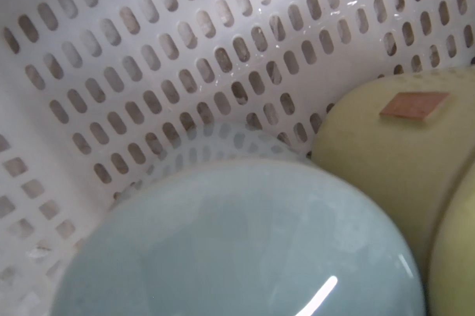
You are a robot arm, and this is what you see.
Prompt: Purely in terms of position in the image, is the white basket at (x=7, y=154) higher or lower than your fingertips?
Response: Higher.

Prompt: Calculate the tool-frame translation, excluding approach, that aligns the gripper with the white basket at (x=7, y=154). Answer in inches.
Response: 3.7 inches left, 1.7 inches up.

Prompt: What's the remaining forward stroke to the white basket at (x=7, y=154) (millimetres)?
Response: 31 millimetres.

